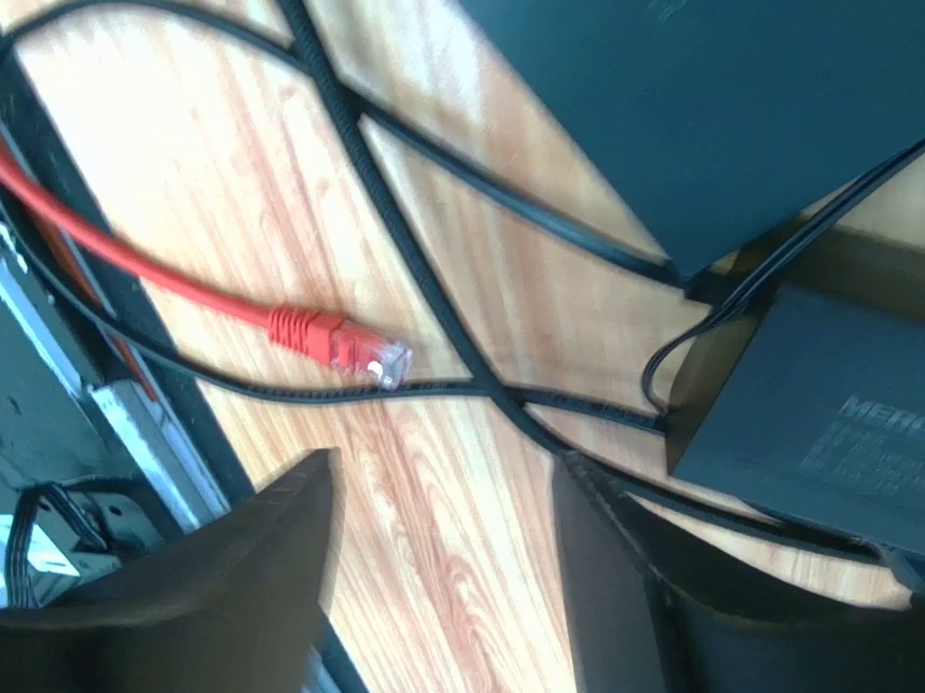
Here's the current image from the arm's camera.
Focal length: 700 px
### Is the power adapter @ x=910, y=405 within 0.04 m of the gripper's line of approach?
no

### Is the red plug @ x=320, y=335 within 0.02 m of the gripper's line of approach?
no

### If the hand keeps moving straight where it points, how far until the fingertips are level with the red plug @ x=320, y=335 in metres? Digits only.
0.056

